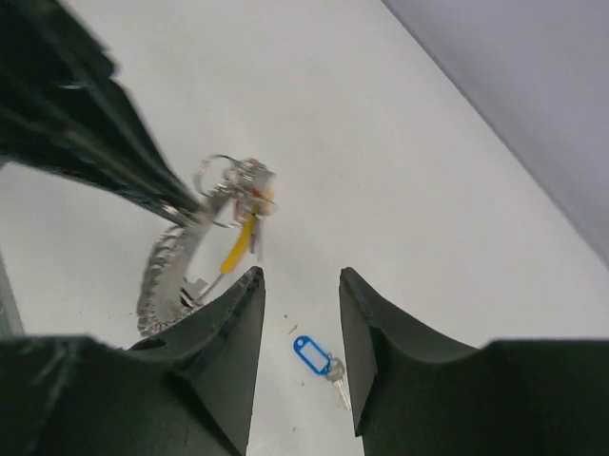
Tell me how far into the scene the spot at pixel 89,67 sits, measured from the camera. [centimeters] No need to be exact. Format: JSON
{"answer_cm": 16}

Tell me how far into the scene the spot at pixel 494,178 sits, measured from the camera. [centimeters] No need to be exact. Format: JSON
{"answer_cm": 57}

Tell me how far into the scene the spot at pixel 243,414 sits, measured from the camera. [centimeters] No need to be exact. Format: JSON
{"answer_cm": 10}

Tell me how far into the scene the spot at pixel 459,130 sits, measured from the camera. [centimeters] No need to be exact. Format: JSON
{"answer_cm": 61}

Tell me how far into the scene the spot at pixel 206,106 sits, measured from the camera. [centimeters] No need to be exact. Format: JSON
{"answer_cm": 51}

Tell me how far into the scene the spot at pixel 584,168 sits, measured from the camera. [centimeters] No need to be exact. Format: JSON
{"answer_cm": 55}

